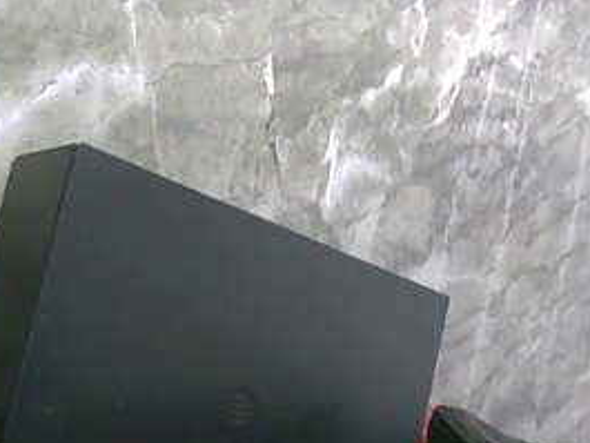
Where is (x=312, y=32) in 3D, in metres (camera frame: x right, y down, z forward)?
(0.004, -0.044, 0.211)

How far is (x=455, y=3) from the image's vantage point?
0.247 m

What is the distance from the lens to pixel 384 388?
187 mm

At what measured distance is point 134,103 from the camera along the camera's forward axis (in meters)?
0.177

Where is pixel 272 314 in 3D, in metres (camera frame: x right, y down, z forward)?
(-0.004, 0.018, 0.167)

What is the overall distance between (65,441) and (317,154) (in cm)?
10.1

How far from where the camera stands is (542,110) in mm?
274

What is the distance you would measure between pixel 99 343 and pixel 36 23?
6.4 centimetres

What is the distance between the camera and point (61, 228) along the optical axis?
0.137 metres

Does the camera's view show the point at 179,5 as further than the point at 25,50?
Yes

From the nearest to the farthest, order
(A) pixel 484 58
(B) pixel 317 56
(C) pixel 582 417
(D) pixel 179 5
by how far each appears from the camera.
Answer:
1. (D) pixel 179 5
2. (B) pixel 317 56
3. (A) pixel 484 58
4. (C) pixel 582 417

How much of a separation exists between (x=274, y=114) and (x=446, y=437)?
0.093 meters

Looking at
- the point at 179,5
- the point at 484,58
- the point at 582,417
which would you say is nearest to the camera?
the point at 179,5

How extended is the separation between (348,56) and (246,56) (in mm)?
32

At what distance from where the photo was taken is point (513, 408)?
10.33 inches

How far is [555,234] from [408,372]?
10.6cm

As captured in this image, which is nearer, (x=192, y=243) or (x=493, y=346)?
(x=192, y=243)

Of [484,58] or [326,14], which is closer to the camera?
[326,14]

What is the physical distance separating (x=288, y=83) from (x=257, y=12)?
0.017 m

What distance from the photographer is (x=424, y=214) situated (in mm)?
236

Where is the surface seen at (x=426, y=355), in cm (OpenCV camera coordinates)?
(2.9, 3.0, 19.6)

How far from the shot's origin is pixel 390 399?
0.617 ft

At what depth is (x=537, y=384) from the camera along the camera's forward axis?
0.890 ft
